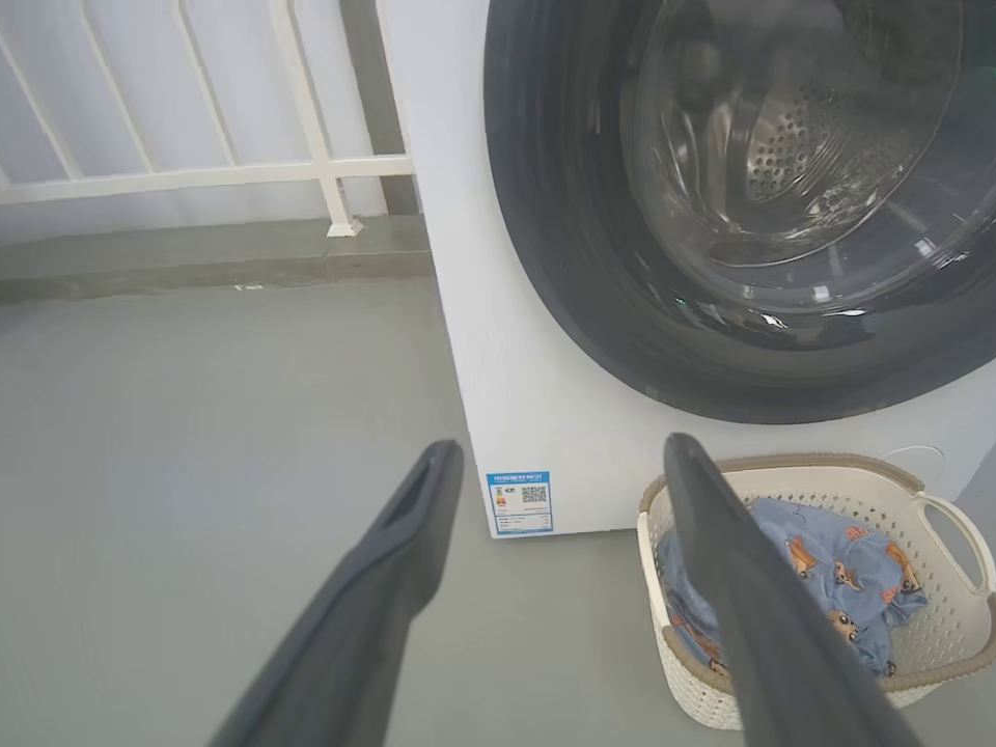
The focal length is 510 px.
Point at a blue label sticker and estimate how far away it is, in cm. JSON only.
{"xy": [519, 489], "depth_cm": 53.6}
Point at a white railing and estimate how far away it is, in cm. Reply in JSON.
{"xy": [325, 169], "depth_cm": 99.4}
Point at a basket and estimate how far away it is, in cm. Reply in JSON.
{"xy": [947, 641], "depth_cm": 42.5}
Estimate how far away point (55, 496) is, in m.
0.642
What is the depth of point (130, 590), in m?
0.547
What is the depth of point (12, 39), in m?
0.807
